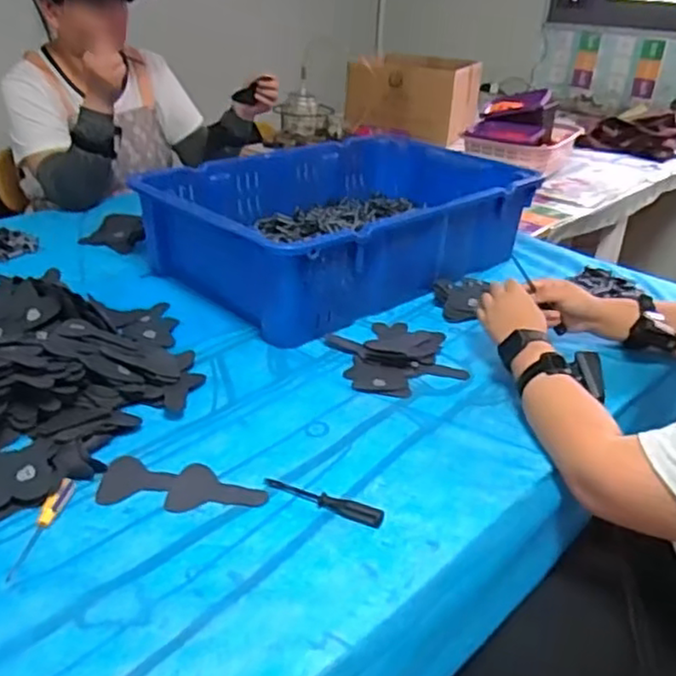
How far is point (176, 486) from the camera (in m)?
0.721
